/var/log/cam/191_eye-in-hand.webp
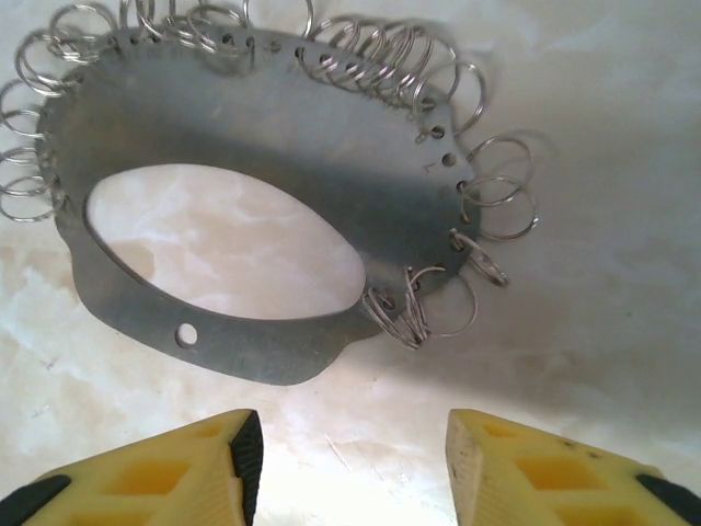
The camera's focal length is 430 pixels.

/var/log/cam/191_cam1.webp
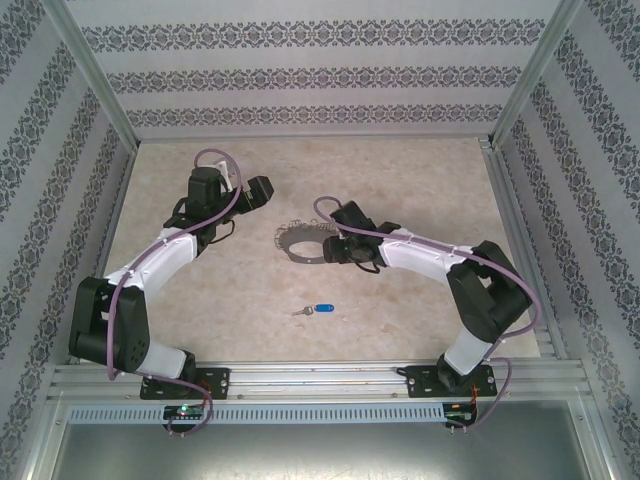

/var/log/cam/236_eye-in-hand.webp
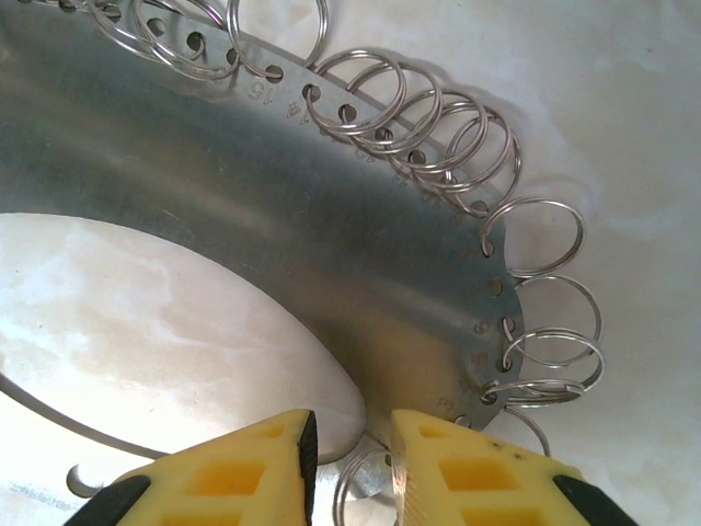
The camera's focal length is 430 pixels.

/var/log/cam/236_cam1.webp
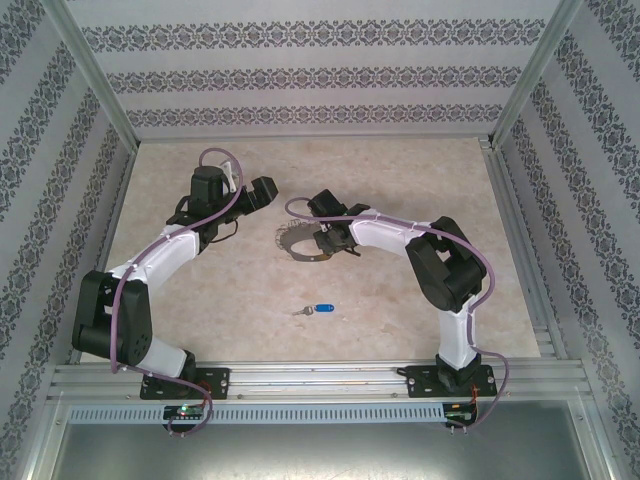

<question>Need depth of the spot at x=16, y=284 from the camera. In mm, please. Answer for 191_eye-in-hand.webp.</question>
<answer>174 millimeters</answer>
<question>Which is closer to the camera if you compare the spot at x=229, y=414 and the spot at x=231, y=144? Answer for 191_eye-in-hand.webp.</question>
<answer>the spot at x=229, y=414</answer>
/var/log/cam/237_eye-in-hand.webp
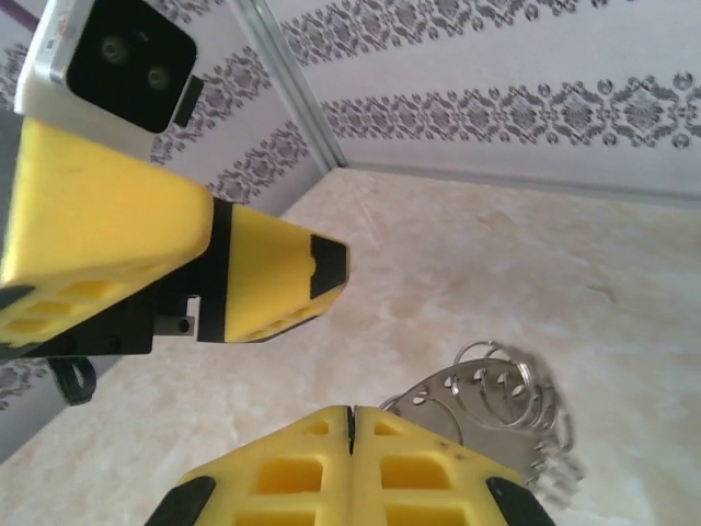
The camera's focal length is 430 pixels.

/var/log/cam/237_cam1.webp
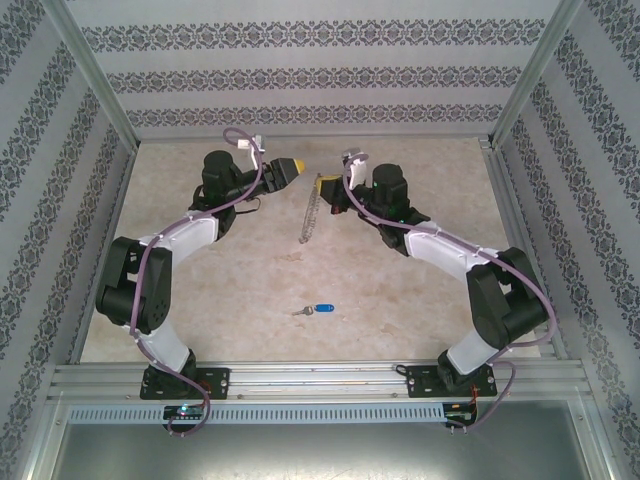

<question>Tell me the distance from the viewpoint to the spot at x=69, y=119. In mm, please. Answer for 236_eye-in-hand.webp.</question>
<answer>98 millimeters</answer>
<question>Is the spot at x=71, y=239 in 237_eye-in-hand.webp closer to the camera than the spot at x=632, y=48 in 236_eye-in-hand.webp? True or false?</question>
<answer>true</answer>
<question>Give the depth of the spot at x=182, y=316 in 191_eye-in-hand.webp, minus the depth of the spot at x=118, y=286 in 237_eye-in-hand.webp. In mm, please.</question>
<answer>61 millimeters</answer>
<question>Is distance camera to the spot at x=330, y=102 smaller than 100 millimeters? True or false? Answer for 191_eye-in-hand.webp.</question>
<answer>false</answer>
